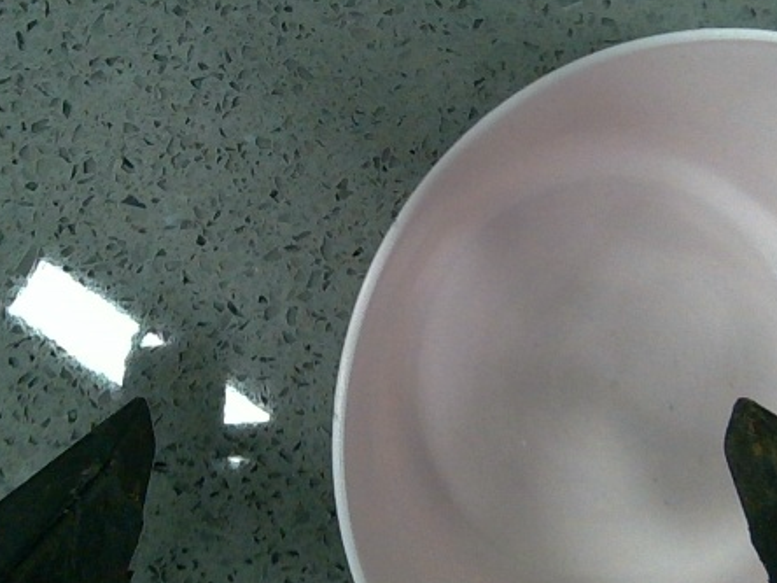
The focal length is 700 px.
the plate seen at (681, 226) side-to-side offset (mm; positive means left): -55
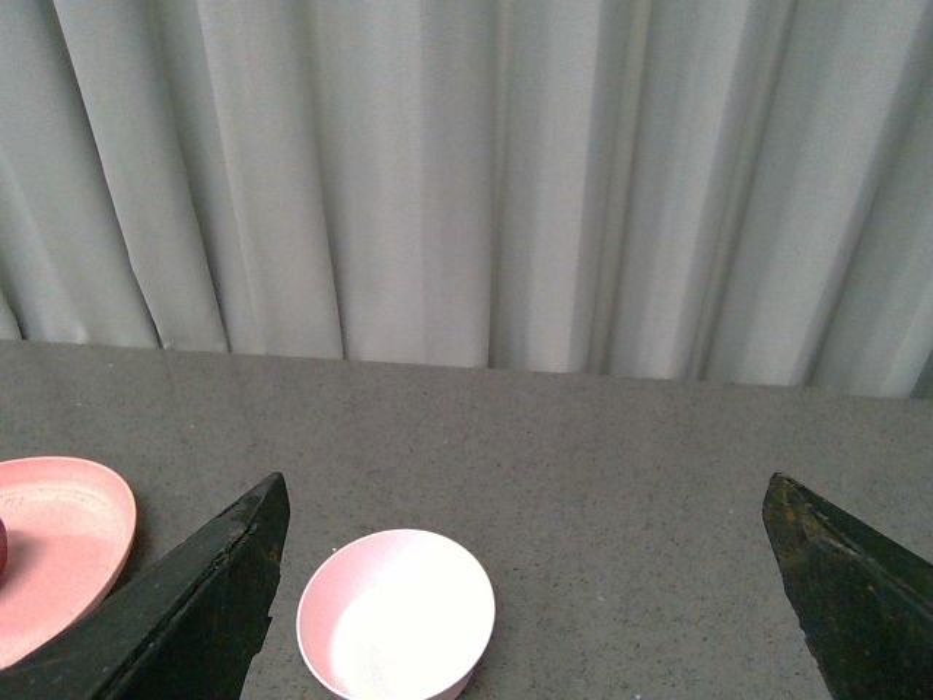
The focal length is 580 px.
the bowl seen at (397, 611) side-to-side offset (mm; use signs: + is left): 58
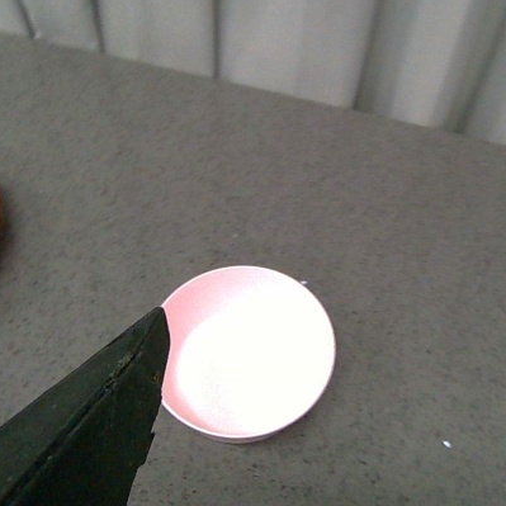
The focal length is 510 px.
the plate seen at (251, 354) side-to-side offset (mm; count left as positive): 62
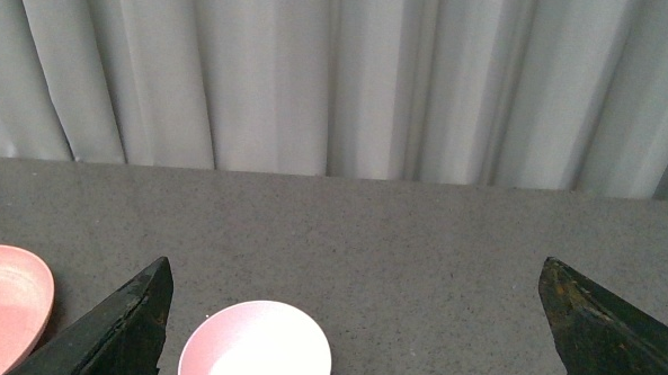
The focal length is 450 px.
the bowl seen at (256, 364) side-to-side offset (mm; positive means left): 58
